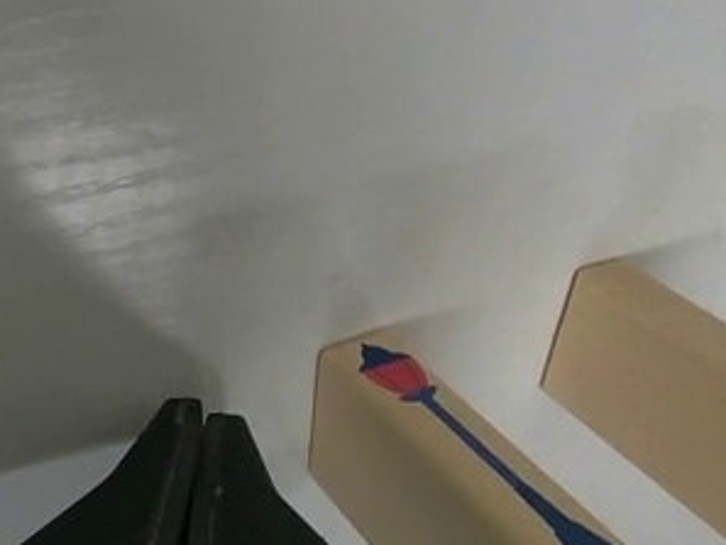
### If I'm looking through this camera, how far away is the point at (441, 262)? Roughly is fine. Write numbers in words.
Seventeen centimetres

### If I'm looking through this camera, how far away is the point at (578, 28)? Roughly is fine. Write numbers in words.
Sixteen centimetres

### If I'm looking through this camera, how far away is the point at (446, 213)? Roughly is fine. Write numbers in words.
Sixteen centimetres

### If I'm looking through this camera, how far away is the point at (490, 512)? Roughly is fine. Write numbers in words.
Thirteen centimetres

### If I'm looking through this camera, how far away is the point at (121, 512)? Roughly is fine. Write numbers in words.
Ten centimetres

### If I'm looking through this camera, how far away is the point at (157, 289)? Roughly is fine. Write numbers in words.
Fourteen centimetres

